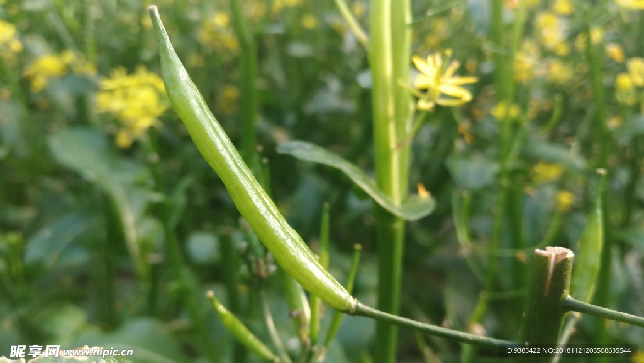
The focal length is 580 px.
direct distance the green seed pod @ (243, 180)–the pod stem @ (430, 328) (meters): 0.046
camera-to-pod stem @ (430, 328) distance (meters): 0.111
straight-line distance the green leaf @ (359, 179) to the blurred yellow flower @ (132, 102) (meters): 0.154
